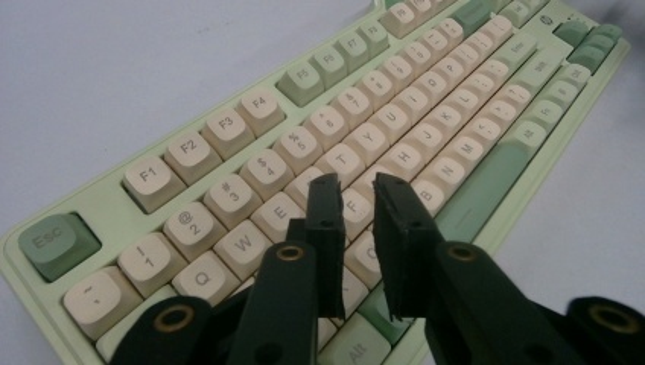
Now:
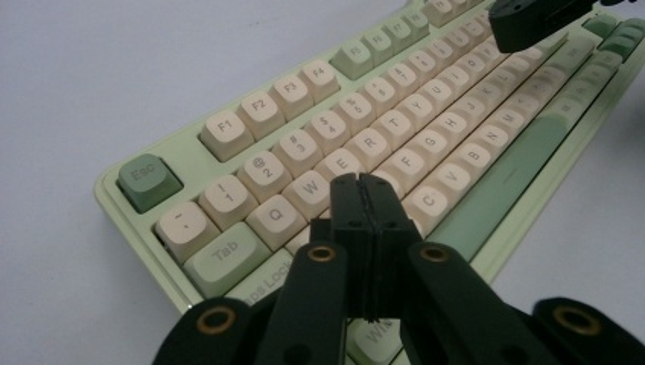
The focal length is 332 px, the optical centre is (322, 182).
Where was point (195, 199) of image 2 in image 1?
[113, 263]
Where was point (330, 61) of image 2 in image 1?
[277, 84]
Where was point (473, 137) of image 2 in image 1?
[426, 175]
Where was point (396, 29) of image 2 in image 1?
[350, 46]
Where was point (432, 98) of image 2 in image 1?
[386, 127]
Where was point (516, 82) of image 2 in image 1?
[478, 104]
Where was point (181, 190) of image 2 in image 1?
[99, 251]
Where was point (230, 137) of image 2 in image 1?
[153, 188]
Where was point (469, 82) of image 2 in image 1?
[427, 105]
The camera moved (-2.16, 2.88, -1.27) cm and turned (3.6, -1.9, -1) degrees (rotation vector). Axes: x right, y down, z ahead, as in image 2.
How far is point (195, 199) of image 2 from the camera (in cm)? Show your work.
In image 1: (113, 263)
Lens distortion: small
Without the rotation = (113, 263) rotated by (-3.6, 1.9, 1) degrees = (123, 280)
Shift in y = 280 − 199 = 81 px
Pixels from centre = 280 − 182 = 98 px
Depth = (focal length × move down − pixels from centre × move ahead) ÷ shift = (332 × 2.88 − 98 × (-1.27)) ÷ 81 = (956.16 − (-124.46)) ÷ 81 = 1080.62 ÷ 81 = 13.3 cm
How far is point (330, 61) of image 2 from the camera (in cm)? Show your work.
In image 1: (277, 84)
Lens distortion: small
Without the rotation = (277, 84) rotated by (-3.6, 1.9, 1) degrees = (290, 106)
Shift in y = 106 − 61 = 45 px
Pixels from centre = 106 − 182 = -76 px
Depth = (focal length × move down − pixels from centre × move ahead) ÷ shift = (332 × 2.88 − (-76) × (-1.27)) ÷ 45 = (956.16 − 96.52) ÷ 45 = 859.64 ÷ 45 = 19.1 cm
